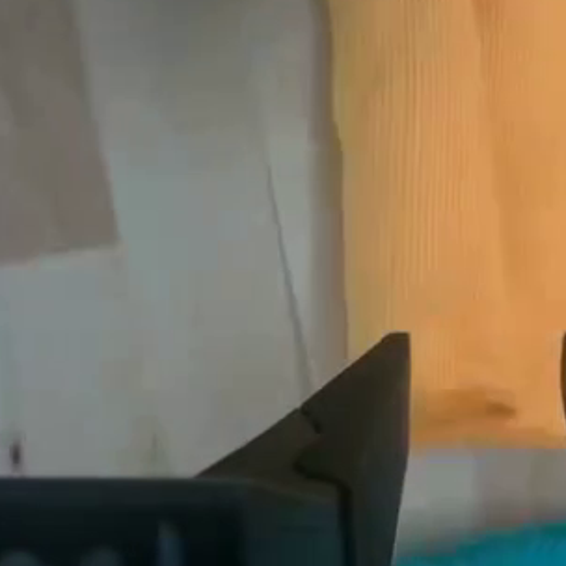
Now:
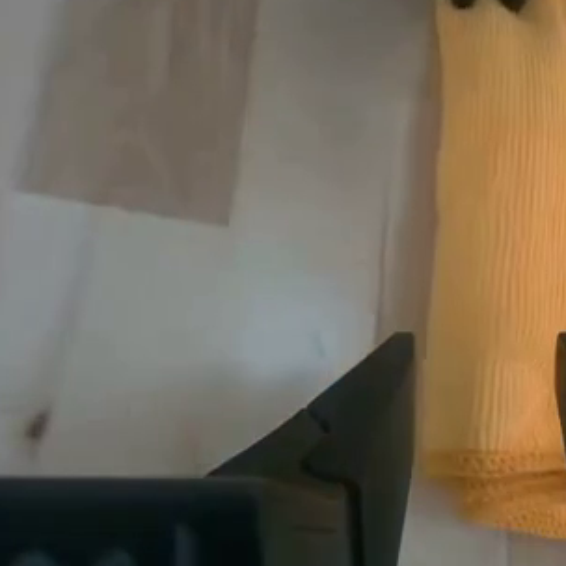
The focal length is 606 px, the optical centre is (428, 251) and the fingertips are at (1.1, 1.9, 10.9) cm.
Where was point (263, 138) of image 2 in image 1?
[122, 146]
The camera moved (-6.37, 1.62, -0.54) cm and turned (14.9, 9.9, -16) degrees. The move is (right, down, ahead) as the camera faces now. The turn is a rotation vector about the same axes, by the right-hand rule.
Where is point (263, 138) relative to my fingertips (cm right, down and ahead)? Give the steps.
Match in image 1: (122, 146)
Lens distortion: small
With the camera's turn undone = (122, 146) rotated by (-14.9, -9.9, 16) degrees = (13, 199)
Shift in x = 13 - 263 = -250 px
Pixels from centre = 13 - 428 = -415 px
Depth = (focal length × move right - pixels from centre × move ahead) / shift = (606 × (-6.37) - (-415) × (-0.54)) / (-250) = (-3860.22 - 224.1) / (-250) = -4084.32 / (-250) = 16.3 cm
Right of the camera = (x - centre x) × depth / focal length = (263 - 428) × 16.3 / 606 = -4.4 cm
Down from the camera = (y - centre y) × depth / focal length = (138 - 251) × 16.3 / 606 = -3.0 cm
Offset = (right, down, depth) - fingertips = (-4.4, -3.0, 16.3) - (1.1, 1.9, 10.9) = (-5.5, -4.9, 5.4) cm
Would closing now pinch that exact spot? no
